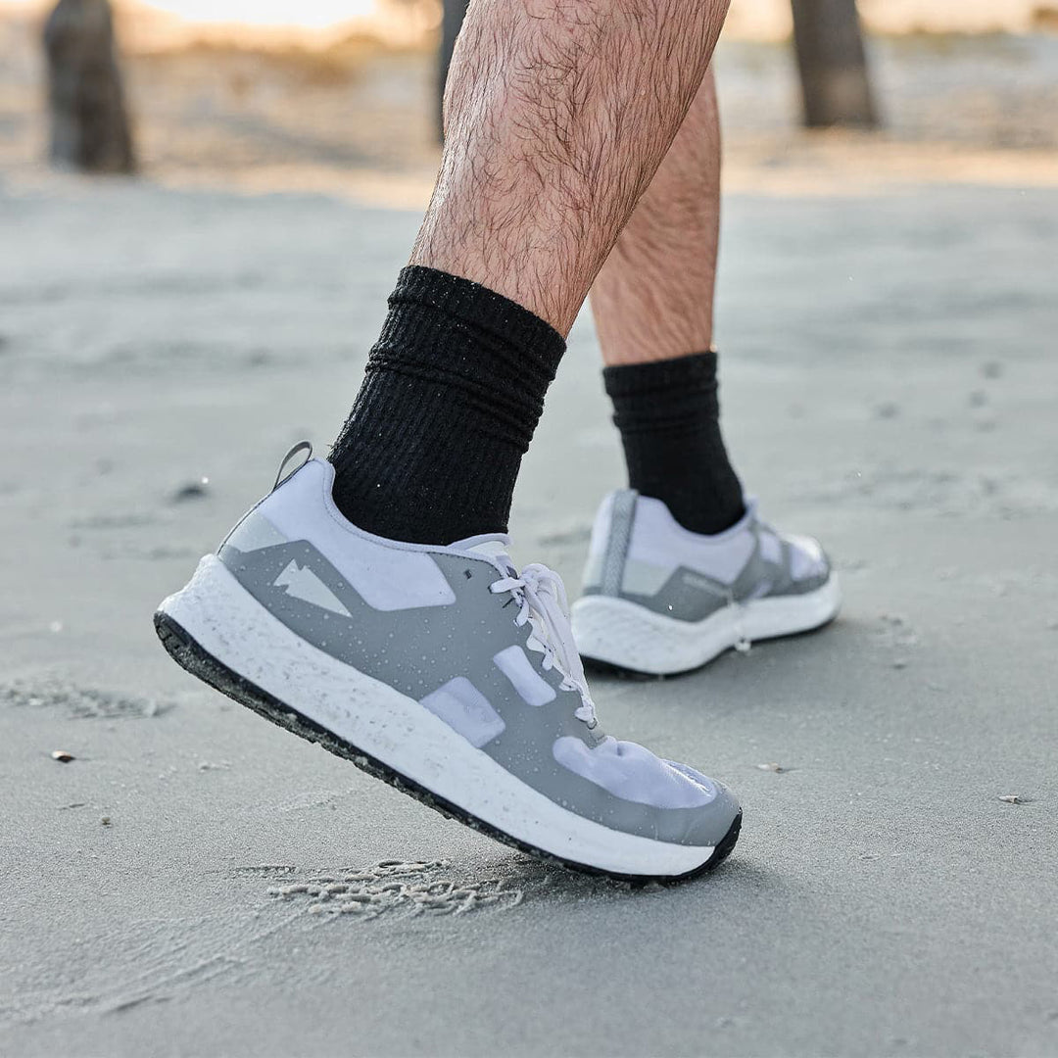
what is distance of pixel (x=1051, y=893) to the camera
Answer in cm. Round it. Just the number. 106
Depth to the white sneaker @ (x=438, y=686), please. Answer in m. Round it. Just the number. 1.10
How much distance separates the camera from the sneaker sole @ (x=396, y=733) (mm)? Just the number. 1084
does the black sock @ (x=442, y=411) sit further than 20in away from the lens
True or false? True.
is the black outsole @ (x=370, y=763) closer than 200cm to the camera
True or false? True.
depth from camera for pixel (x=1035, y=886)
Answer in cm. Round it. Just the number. 107
